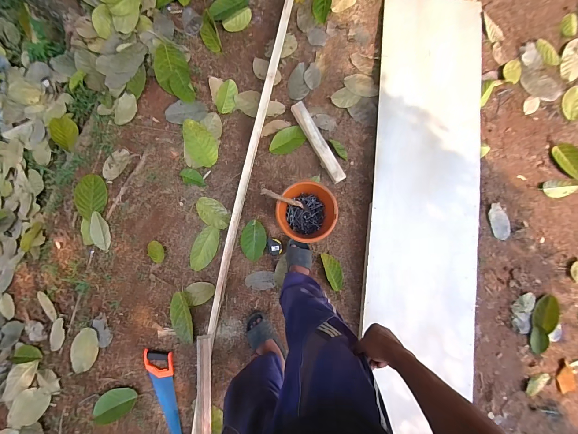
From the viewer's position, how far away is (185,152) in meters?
1.328

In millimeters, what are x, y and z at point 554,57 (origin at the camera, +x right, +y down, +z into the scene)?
(1317, -791, 1384)

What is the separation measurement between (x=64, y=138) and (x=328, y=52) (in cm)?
140.2

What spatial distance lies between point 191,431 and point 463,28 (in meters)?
2.231

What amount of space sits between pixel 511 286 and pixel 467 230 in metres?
0.360

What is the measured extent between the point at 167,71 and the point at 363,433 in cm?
157.2

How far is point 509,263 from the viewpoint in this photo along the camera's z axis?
1332mm

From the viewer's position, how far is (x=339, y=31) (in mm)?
1390

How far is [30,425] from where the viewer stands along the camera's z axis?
1.271m

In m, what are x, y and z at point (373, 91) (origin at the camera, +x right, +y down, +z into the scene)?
(0.399, -0.592, 1.321)

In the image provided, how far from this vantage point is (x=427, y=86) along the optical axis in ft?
4.393

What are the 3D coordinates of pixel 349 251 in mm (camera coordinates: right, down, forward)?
(283, 159, 1305)

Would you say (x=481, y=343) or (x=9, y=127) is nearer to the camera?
(x=481, y=343)

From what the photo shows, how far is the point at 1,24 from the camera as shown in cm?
179.9

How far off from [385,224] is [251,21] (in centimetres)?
118.3

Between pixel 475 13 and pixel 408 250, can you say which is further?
pixel 475 13

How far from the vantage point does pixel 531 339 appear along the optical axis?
132.0cm

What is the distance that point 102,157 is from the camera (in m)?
1.335

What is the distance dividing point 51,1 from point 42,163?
2.555 feet

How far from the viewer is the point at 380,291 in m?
1.217

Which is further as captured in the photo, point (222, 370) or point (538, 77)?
point (538, 77)
